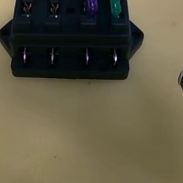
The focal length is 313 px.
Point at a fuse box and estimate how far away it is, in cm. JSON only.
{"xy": [69, 31], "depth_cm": 16.0}
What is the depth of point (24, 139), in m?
0.15
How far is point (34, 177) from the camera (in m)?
0.14
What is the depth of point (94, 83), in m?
0.17
